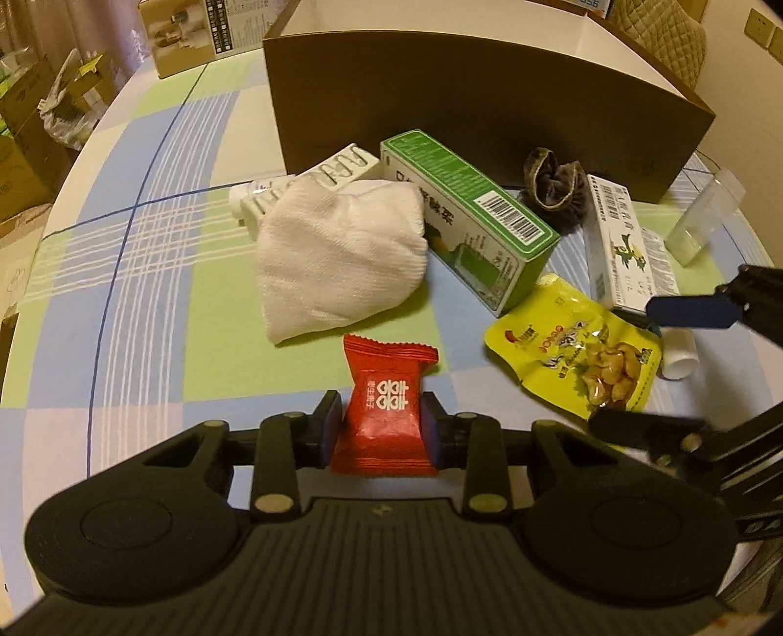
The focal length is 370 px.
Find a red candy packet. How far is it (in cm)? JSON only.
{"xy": [379, 442], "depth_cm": 14.3}
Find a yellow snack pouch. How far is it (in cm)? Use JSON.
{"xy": [566, 347], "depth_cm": 18.2}
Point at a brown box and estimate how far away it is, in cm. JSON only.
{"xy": [498, 78], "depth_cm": 17.9}
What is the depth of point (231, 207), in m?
0.229
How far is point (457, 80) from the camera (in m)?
0.183
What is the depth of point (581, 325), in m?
0.189
